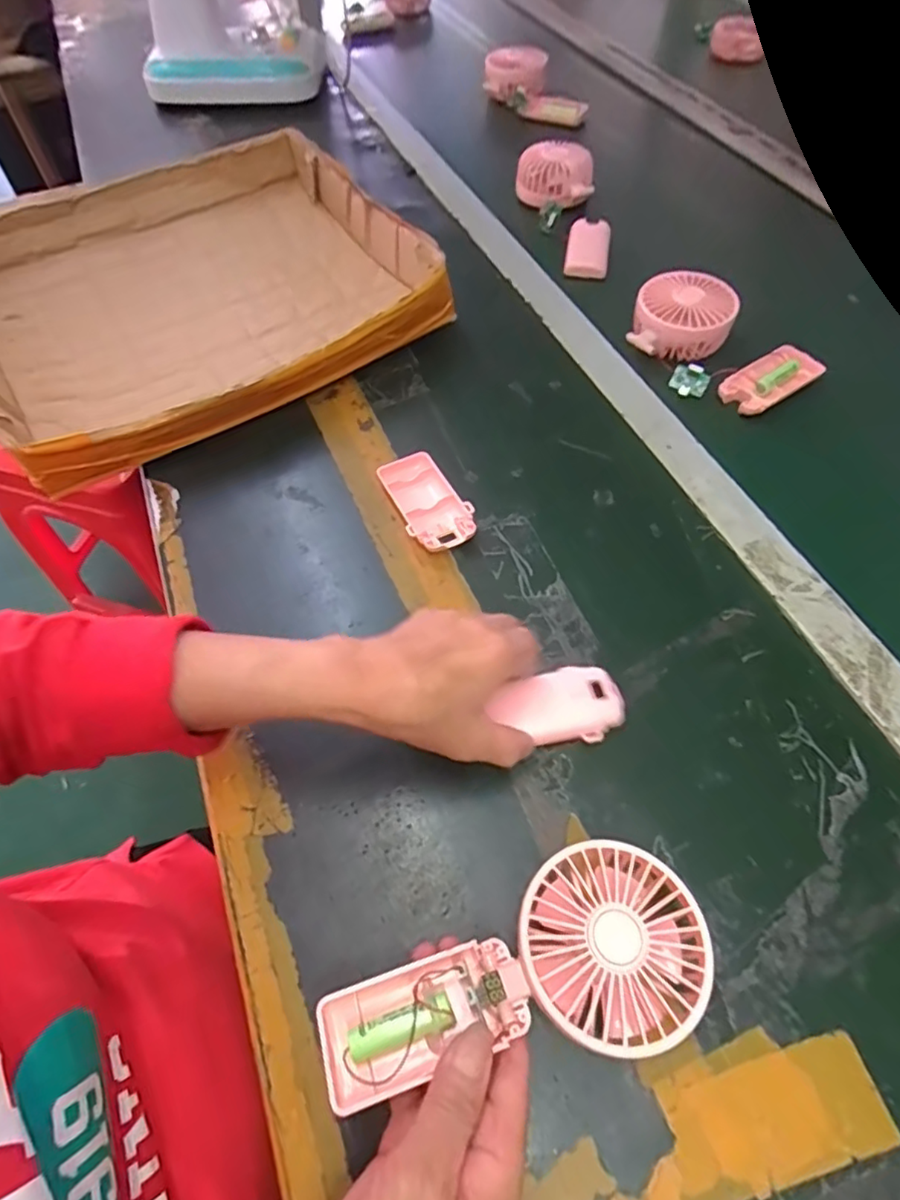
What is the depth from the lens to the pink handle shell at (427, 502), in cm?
46.7
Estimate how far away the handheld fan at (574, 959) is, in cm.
28.4
